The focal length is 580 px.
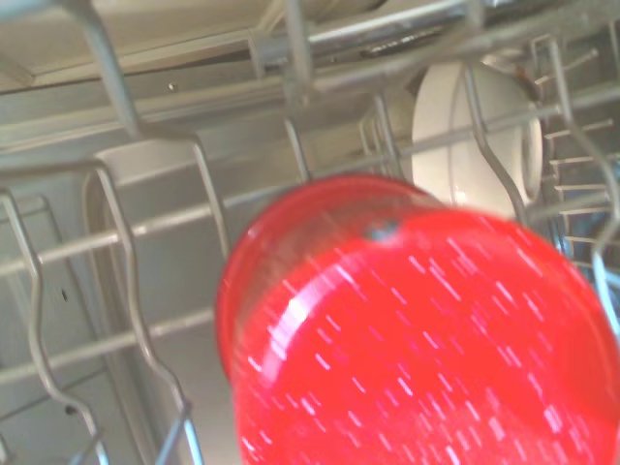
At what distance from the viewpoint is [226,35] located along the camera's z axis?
604 millimetres

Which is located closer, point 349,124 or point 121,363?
point 121,363

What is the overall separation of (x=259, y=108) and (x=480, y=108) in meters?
0.16

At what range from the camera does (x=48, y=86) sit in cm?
36.2

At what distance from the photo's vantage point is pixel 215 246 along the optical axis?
0.40 meters

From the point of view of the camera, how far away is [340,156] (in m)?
0.48

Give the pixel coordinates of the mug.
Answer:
(417, 329)

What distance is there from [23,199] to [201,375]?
5.99 inches

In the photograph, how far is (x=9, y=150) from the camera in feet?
1.06

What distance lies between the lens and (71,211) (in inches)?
13.40

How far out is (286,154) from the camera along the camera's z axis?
1.484 feet

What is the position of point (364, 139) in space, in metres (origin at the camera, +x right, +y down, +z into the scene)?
(0.039, -0.081, 0.487)

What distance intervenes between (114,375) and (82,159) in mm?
130

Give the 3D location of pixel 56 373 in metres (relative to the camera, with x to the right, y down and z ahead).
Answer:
(-0.144, 0.076, 0.322)

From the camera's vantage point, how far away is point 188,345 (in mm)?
377

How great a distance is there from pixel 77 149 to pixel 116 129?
29 millimetres
